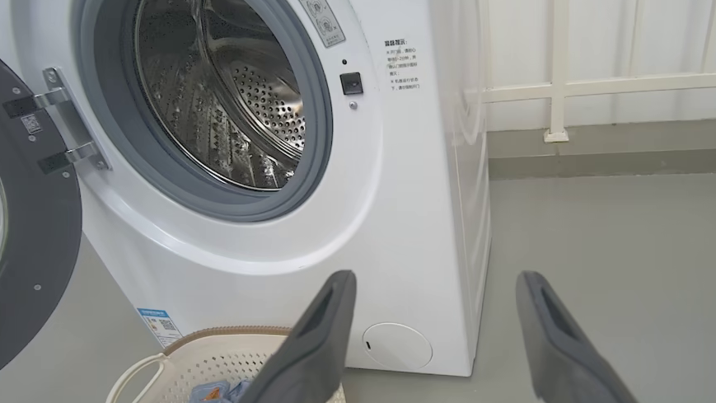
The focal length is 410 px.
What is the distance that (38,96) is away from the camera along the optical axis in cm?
54.1

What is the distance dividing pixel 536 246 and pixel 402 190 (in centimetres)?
54.0

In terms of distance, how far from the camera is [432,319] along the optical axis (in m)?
0.531

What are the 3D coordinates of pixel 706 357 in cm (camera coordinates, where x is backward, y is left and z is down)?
(-51.2, -50.6, 22.8)

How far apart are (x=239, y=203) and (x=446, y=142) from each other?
0.309m

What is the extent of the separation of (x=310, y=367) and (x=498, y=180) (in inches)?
47.01

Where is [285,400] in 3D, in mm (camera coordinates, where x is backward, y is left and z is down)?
(-67, 12, 32)

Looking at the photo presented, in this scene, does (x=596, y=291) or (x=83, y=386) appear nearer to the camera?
(x=596, y=291)

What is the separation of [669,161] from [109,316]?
1452 mm

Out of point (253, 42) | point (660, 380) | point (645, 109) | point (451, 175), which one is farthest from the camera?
point (645, 109)

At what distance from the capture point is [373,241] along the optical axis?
498 millimetres

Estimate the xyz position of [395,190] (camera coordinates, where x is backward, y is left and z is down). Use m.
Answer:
(-0.452, -0.042, -0.012)

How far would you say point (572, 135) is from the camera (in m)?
1.187

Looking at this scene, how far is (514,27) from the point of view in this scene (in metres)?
1.094

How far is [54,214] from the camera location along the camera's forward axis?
1.814 ft

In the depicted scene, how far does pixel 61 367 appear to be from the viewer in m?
0.866

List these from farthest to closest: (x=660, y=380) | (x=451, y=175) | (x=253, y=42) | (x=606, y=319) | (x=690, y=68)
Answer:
1. (x=690, y=68)
2. (x=253, y=42)
3. (x=606, y=319)
4. (x=660, y=380)
5. (x=451, y=175)

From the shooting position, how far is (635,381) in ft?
1.680

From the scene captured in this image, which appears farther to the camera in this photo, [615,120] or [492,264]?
[615,120]

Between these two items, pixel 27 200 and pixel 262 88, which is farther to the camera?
pixel 262 88

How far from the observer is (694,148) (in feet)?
3.167

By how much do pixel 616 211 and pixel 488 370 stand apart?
1.888 ft

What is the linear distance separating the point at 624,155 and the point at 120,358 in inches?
50.71
